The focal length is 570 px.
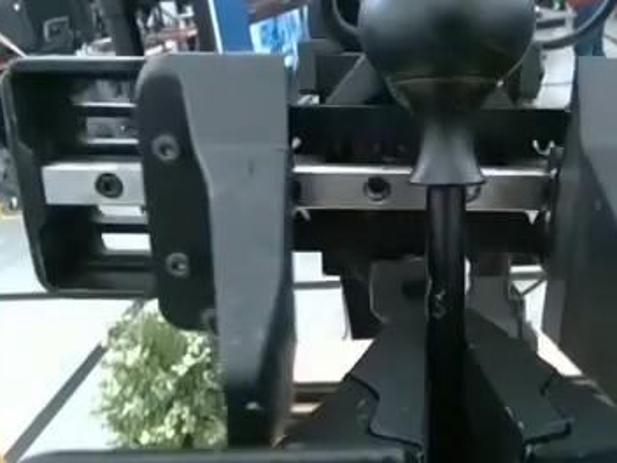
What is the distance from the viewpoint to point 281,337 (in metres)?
0.064

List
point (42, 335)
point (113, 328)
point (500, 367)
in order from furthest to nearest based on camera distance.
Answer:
point (42, 335)
point (113, 328)
point (500, 367)

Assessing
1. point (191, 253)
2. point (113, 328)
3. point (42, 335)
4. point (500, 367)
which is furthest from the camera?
point (42, 335)

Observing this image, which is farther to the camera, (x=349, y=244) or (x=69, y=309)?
(x=69, y=309)

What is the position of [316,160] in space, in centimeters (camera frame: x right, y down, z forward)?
(0.2, -1.7, 13.4)

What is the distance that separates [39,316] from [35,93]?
3113 mm

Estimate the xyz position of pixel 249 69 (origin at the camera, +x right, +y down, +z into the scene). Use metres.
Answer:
(-0.011, -0.031, 0.108)

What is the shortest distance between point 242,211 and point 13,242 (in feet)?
13.855

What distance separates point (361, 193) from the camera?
12.8 centimetres

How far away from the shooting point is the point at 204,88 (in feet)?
0.354

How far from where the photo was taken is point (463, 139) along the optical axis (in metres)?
0.089

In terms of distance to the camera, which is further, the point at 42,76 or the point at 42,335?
the point at 42,335

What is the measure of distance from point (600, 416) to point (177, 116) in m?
0.088

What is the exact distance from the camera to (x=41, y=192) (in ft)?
0.450

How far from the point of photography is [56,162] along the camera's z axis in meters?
0.142

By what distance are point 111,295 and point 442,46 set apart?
0.327 feet

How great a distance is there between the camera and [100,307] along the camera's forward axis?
2.962m

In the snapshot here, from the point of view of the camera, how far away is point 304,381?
76.5 cm

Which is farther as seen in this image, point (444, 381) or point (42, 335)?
point (42, 335)

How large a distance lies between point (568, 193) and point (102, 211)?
0.112m

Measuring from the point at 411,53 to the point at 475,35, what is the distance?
0.033 ft

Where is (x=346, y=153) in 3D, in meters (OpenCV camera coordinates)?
(0.009, -0.018, 0.133)

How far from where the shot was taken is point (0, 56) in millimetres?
4405
